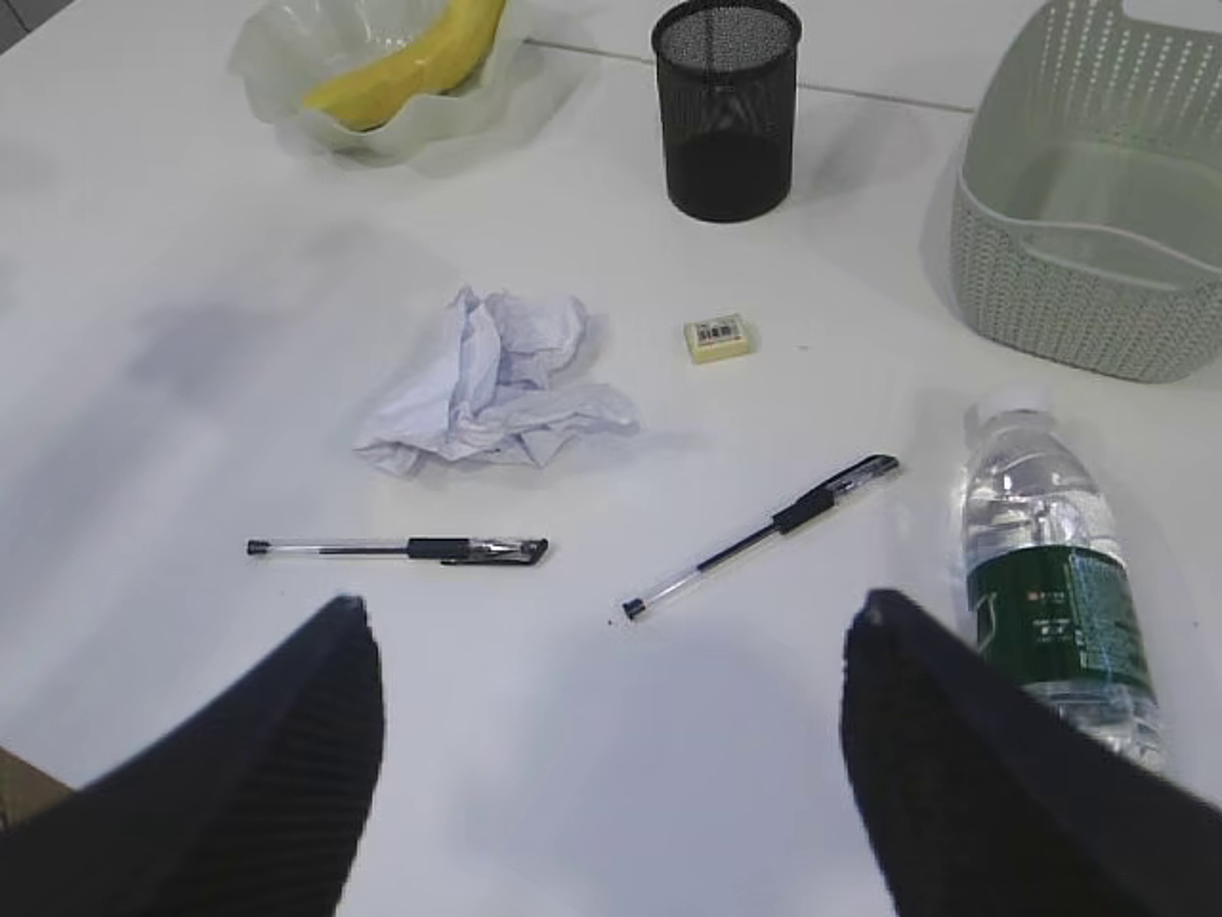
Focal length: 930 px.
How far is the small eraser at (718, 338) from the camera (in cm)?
50.6
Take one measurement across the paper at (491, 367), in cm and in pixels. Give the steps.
Real span ≈ 9.0 cm
Endpoints: (487, 297), (498, 461)
Span in the image = √((498 - 487)² + (461 - 297)²) = 164 px
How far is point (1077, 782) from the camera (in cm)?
7.6
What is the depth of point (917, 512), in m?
0.444
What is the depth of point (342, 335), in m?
0.565
